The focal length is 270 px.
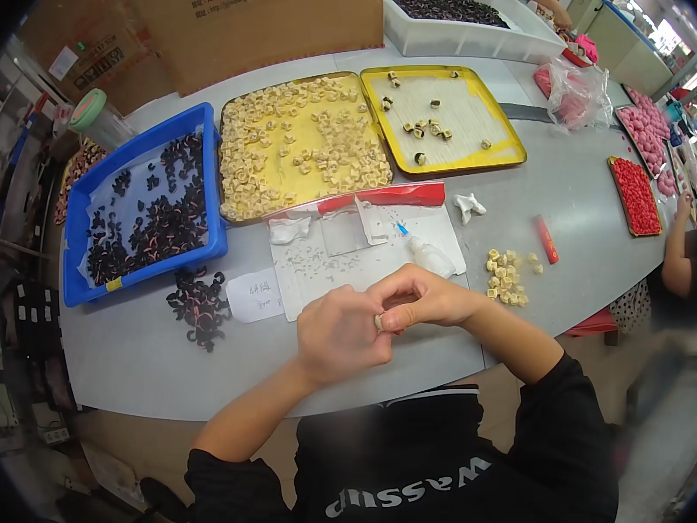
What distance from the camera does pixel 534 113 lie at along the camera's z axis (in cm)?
38.3

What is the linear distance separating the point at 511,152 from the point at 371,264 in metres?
0.303

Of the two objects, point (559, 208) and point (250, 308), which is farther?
point (559, 208)

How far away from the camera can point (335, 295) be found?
203 mm

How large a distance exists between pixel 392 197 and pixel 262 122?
0.240 metres

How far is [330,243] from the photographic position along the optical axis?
334mm

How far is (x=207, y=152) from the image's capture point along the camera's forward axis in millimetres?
295

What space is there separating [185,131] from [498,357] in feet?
1.838

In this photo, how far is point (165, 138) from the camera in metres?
0.331

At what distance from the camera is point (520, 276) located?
0.328 meters

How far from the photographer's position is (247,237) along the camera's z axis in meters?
0.338

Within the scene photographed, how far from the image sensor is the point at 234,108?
360 millimetres

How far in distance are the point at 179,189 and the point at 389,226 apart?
12.49 inches

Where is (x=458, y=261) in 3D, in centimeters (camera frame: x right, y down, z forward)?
(14.4, 0.1, 33.0)

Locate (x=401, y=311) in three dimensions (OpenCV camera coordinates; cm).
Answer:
(4.2, 4.0, 20.8)

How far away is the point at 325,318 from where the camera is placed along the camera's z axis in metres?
0.203

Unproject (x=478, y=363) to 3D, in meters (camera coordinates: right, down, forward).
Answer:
(0.175, 0.138, 0.313)

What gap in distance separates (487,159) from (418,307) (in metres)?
0.289

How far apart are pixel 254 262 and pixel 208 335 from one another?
11.8 centimetres
